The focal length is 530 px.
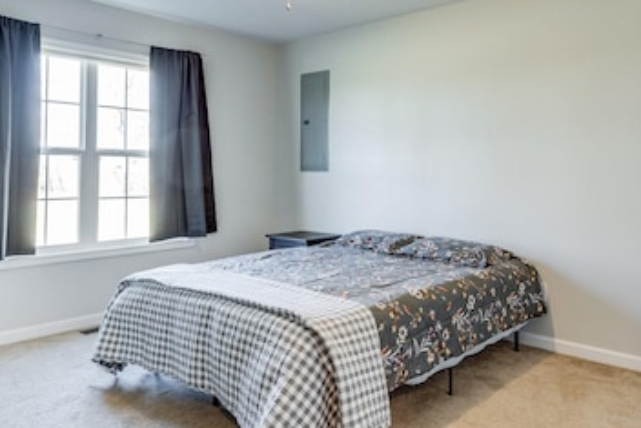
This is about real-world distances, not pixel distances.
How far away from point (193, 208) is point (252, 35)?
1712mm

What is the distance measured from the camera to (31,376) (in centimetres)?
327

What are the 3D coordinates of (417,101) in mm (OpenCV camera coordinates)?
(793, -919, 4154)

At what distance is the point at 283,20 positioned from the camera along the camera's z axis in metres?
4.40

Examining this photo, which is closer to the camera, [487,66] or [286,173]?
[487,66]

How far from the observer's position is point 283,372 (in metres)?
2.16

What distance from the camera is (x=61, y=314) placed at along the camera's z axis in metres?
4.07

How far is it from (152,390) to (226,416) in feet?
1.82

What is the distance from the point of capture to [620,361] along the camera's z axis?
326 cm

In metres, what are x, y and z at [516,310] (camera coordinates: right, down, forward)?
(1.21, 0.58, 3.27)

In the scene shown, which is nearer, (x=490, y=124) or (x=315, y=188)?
(x=490, y=124)

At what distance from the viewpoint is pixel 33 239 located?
12.6 feet

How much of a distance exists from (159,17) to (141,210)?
5.29 feet

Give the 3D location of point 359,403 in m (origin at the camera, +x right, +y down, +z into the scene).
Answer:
(0.16, 0.74, 2.19)

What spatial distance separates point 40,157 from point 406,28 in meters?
2.93

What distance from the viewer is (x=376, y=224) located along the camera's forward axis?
4554 mm

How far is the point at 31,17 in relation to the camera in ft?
12.3

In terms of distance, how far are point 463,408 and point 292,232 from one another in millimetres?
2712

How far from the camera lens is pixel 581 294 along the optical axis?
3.38 metres

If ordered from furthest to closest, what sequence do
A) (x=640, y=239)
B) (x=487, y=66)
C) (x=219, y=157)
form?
1. (x=219, y=157)
2. (x=487, y=66)
3. (x=640, y=239)

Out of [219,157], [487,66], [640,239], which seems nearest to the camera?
[640,239]

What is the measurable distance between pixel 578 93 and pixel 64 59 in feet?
12.1

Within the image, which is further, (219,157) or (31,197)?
(219,157)
